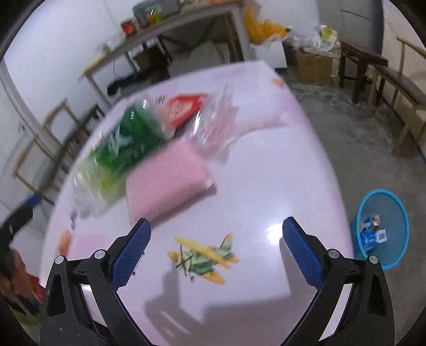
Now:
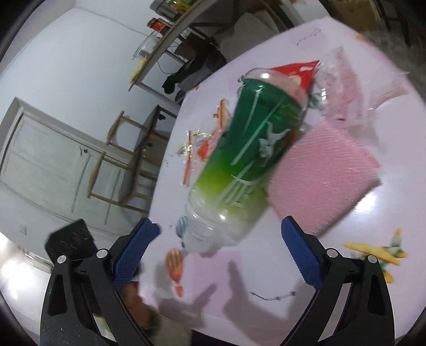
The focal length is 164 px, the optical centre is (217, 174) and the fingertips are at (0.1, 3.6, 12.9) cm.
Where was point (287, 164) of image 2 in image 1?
[143, 167]
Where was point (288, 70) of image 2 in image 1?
[189, 98]
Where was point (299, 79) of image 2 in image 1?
[190, 107]
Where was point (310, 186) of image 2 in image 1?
[150, 184]
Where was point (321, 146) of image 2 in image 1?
[171, 158]
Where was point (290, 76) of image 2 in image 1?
[184, 103]
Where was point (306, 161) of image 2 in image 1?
[157, 167]
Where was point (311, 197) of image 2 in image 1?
[149, 192]
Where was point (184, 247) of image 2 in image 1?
[73, 228]
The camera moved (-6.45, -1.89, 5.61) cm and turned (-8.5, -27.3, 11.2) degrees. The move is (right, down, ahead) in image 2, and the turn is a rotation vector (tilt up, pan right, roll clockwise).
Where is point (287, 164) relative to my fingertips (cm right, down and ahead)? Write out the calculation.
Match in image 1: (143, 167)
Lens distortion: too large to triangulate
Depth by eye ≈ 15.2 cm
Right of the camera ≈ 7.0 cm
Down from the camera ≈ -1.0 cm
From the fingertips = (right, down, depth) - fingertips = (7.0, -1.0, 15.2) - (0.1, 3.6, 12.9) = (6.9, -4.6, 2.3) cm
Is that point where the fingertips would close? no
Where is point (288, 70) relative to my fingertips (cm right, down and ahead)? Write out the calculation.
Match in image 1: (189, 98)
Lens distortion: too large to triangulate
Depth by eye ≈ 19.1 cm
Right of the camera ≈ 10.6 cm
Down from the camera ≈ -15.6 cm
From the fingertips = (right, down, depth) - fingertips = (10.6, -15.6, 19.1) - (0.1, 3.6, 12.9) = (10.5, -19.2, 6.2) cm
Is that point where the fingertips would close? no
